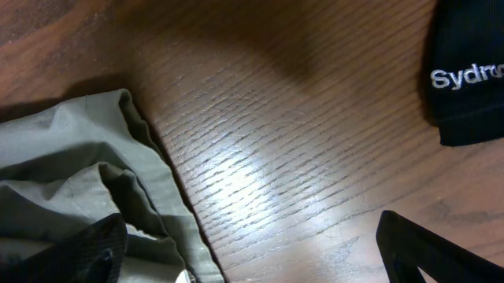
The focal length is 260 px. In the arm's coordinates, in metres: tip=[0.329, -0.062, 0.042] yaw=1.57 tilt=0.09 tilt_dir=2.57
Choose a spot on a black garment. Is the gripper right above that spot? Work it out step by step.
Black garment: pixel (466, 64)
Going straight down, the gripper lands at: (245, 169)
Error right in the picture ≈ 0.103 m
Error up in the picture ≈ 0.059 m
Picture right, in the arm's axes = (cos(yaw), sin(yaw)) = (cos(1.57), sin(1.57)) = (0.001, 1.000)
Picture up, in the arm's axes = (-sin(yaw), cos(yaw)) = (-1.000, 0.001)
Move = error right · picture right + error up · picture up = 0.103 · (0.001, 1.000) + 0.059 · (-1.000, 0.001) = (-0.059, 0.103) m
Target = tip + move = (0.329, -0.062) + (-0.059, 0.103) = (0.270, 0.041) m
Distance to move = √((-0.059)² + 0.103²) = 0.119 m
Lined up (within 0.02 m)? 0.119 ≥ 0.02, so no
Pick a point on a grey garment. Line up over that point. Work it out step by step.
Grey garment: pixel (84, 170)
Going straight down, the gripper lands at: (245, 169)
Error right in the picture ≈ -0.081 m
Error up in the picture ≈ 0.007 m
Picture right, in the arm's axes = (cos(yaw), sin(yaw)) = (cos(1.57), sin(1.57)) = (0.001, 1.000)
Picture up, in the arm's axes = (-sin(yaw), cos(yaw)) = (-1.000, 0.001)
Move = error right · picture right + error up · picture up = -0.081 · (0.001, 1.000) + 0.007 · (-1.000, 0.001) = (-0.007, -0.081) m
Target = tip + move = (0.329, -0.062) + (-0.007, -0.081) = (0.322, -0.143) m
Distance to move = √((-0.007)² + (-0.081)²) = 0.081 m
Already lined up (within 0.02 m)? 0.081 ≥ 0.02, so no
